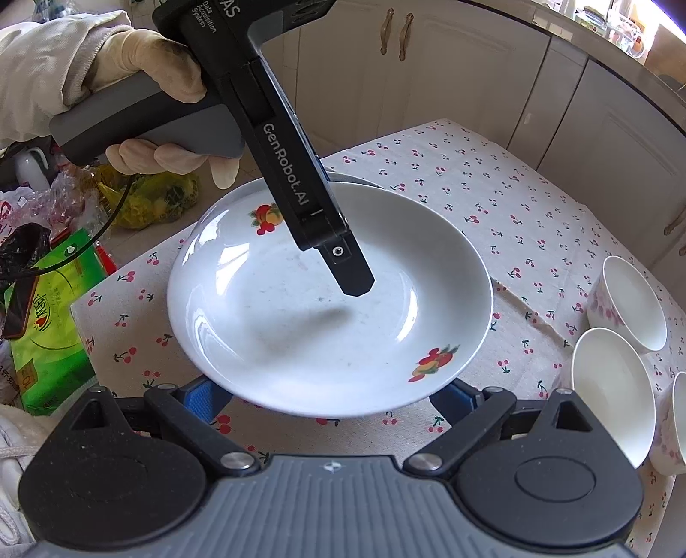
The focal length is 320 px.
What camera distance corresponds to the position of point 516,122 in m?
0.549

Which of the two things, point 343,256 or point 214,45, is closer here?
point 214,45

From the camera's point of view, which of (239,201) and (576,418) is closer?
(576,418)

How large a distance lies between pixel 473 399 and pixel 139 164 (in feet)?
0.634

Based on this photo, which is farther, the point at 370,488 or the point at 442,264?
the point at 442,264

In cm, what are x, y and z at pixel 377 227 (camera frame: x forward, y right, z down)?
(19.1, 2.8, -4.1)

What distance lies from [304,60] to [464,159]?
798 mm

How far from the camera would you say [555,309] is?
0.245 meters

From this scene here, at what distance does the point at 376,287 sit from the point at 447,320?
43 millimetres

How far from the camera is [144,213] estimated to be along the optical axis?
0.916 metres

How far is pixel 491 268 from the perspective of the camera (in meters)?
0.269

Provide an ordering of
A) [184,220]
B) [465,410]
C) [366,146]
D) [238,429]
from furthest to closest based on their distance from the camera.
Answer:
[184,220] > [366,146] > [238,429] > [465,410]

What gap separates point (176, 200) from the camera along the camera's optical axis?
965mm

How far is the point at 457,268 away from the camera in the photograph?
159 mm

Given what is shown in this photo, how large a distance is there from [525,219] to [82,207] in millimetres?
1120

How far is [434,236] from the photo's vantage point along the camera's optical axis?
174 millimetres

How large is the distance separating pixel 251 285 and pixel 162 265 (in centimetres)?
12.9

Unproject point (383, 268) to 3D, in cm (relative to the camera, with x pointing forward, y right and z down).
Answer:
(17.9, 2.9, -1.5)

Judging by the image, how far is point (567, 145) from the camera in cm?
48.8

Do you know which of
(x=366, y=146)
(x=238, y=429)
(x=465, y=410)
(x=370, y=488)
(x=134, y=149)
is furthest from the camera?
(x=366, y=146)

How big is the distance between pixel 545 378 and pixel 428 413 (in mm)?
110

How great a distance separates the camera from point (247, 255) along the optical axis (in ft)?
0.546

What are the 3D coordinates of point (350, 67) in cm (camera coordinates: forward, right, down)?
(75.9, 5.4, -66.0)
